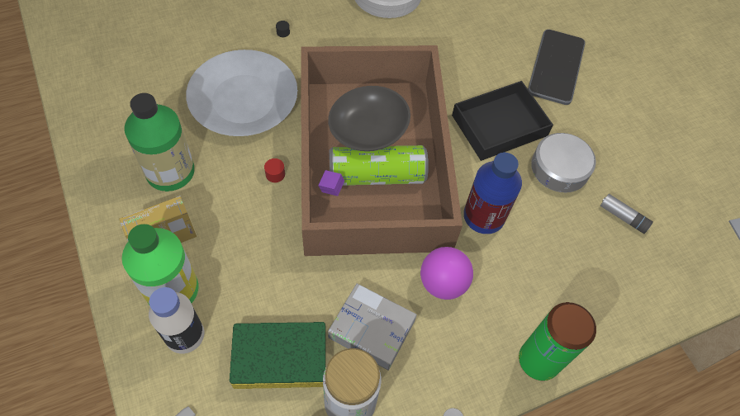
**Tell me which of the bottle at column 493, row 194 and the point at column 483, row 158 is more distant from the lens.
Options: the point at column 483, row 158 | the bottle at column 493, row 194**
the point at column 483, row 158

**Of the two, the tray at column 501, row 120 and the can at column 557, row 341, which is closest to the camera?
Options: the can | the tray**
the can

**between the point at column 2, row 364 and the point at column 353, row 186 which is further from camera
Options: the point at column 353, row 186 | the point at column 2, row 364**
the point at column 2, row 364

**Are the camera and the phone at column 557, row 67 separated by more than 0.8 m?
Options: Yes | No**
Yes

